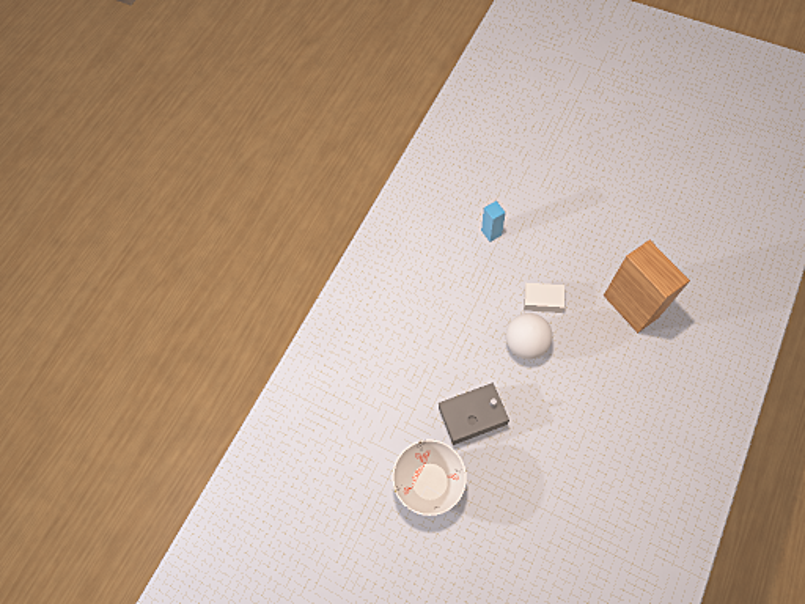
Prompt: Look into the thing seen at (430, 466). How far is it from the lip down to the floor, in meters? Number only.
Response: 0.041

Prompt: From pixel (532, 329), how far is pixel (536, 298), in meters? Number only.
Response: 0.069

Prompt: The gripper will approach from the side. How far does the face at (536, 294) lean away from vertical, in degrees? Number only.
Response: 90

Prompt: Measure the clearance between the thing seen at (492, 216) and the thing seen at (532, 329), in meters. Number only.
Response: 0.122

